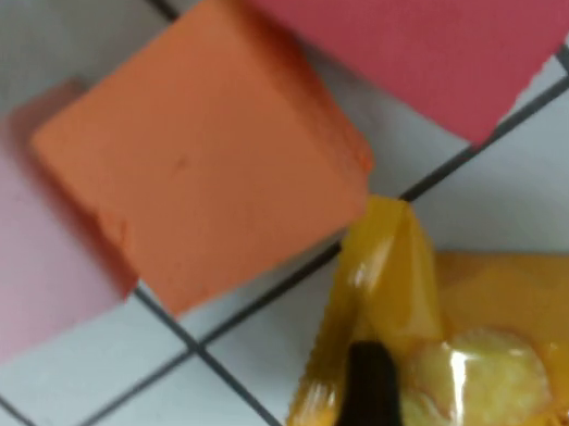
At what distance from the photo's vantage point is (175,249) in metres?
0.11

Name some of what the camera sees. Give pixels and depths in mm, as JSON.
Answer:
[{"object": "pink block", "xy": [8, 251], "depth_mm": 107}, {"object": "orange block", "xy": [192, 165], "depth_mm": 101}, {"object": "red block", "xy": [442, 24], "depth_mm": 88}]

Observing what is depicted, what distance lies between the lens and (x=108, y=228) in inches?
4.14

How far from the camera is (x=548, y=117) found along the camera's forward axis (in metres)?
0.13

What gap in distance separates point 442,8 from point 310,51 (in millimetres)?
45

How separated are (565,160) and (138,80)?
87mm

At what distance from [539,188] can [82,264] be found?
0.299 feet

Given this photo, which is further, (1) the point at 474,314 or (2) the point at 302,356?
(2) the point at 302,356

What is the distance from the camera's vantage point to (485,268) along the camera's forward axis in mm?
135

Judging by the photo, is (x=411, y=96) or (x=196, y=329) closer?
(x=411, y=96)

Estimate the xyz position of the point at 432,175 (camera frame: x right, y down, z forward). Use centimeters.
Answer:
(3.1, -0.8, 13.7)

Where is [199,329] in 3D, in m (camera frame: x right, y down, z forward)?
(-0.020, 0.028, 0.154)

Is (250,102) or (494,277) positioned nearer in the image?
(250,102)

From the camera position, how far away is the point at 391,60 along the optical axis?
90 millimetres

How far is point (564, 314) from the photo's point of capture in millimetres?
125

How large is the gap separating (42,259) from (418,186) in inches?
2.96

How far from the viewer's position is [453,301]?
128mm

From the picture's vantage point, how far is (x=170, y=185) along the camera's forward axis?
0.10 metres
